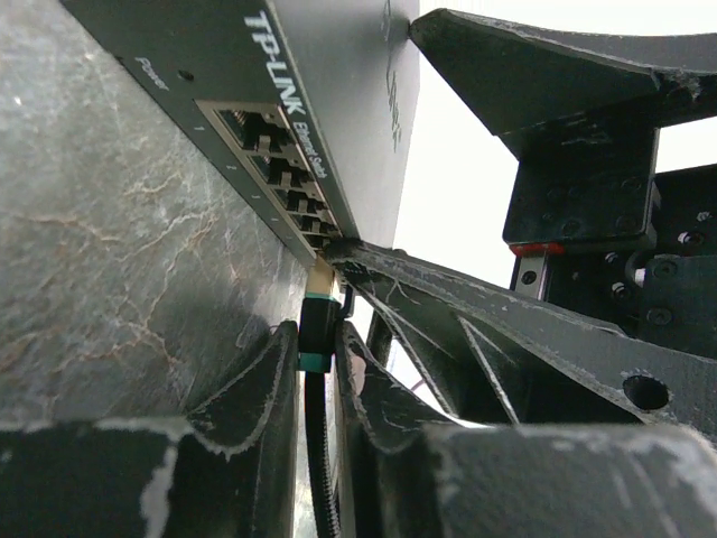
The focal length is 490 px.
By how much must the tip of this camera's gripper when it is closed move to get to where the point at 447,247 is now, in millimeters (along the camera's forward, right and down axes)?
(545, 137, -50)

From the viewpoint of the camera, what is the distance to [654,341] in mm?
146

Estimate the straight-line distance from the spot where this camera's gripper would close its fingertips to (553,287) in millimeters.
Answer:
96

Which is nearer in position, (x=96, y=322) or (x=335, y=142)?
(x=96, y=322)

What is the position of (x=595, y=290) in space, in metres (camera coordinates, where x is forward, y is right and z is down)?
(0.180, 0.084, 0.008)

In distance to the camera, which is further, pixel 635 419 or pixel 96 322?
pixel 635 419

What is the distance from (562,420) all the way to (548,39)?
0.378 feet

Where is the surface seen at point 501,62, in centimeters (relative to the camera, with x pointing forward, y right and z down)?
(16.4, 4.7, -6.9)

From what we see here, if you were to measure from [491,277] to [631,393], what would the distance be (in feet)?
1.955

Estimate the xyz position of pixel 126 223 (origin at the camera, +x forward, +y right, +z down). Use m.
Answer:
(0.069, -0.035, -0.007)

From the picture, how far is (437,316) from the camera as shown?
0.136 m

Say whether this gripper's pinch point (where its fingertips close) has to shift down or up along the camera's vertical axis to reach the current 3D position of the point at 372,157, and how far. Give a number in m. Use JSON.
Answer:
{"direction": "up", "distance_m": 0.047}

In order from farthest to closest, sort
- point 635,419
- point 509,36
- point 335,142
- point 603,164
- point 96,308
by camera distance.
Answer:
point 603,164 > point 509,36 > point 635,419 > point 335,142 > point 96,308

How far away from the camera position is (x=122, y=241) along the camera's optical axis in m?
0.069

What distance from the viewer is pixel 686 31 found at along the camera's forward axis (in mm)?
550

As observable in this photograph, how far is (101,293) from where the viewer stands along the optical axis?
0.066 meters

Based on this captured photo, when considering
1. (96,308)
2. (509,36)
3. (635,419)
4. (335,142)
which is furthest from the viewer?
(509,36)

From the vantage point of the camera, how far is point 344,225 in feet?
0.392

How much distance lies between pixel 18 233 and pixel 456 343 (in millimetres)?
121

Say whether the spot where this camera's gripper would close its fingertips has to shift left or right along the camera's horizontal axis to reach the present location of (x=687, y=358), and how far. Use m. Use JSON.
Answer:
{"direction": "right", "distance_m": 0.090}

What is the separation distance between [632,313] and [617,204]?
0.124 feet

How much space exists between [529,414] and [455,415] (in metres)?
0.023

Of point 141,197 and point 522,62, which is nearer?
point 141,197

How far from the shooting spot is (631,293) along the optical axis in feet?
0.557

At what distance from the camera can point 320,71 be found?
0.074m

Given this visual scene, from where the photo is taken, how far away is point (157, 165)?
75 mm
